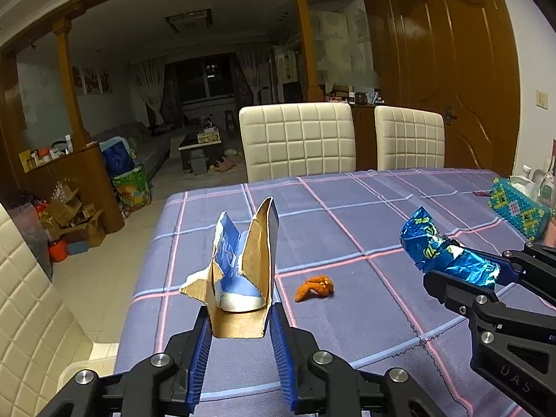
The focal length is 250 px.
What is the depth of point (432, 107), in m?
1.317
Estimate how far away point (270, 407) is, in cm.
20.6
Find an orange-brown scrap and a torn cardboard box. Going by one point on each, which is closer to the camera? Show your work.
Orange-brown scrap: at (314, 289), depth ≈ 31.2 cm
Torn cardboard box: at (241, 272), depth ≈ 11.7 cm
Depths: 11.7 < 31.2
Closer: torn cardboard box
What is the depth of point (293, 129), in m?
0.756
